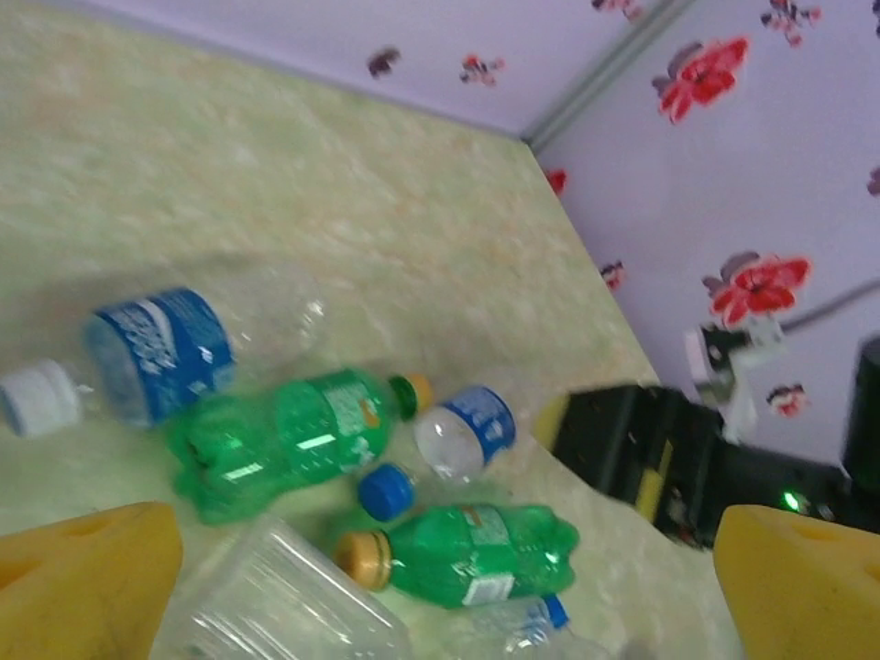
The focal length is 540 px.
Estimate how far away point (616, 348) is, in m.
0.646
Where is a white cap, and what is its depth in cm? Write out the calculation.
Pixel: (41, 404)
Endpoints: (27, 367), (50, 431)
Size in pixels = sqrt((50 - 27)^2 + (431 - 367)^2) = 68 px
True size ≈ 2.8 cm
Distance from the camera = focal length * true size / size in pixels = 540 * 2.8 / 68 = 22.2 cm
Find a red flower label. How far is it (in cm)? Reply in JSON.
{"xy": [762, 288], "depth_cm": 64.7}
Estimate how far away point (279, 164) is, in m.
0.449
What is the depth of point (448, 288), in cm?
50.5
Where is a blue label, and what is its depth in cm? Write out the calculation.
Pixel: (481, 409)
Endpoints: (463, 391), (507, 448)
Size in pixels = sqrt((507 - 463)^2 + (448 - 391)^2) = 72 px
True size ≈ 4.9 cm
Distance from the camera = focal length * true size / size in pixels = 540 * 4.9 / 72 = 36.8 cm
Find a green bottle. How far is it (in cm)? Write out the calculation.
Pixel: (481, 553)
Endpoints: (455, 506), (460, 606)
Size in pixels = sqrt((460 - 455)^2 + (606 - 506)^2) = 100 px
True size ≈ 5.3 cm
Distance from the camera = focal length * true size / size in pixels = 540 * 5.3 / 100 = 28.6 cm
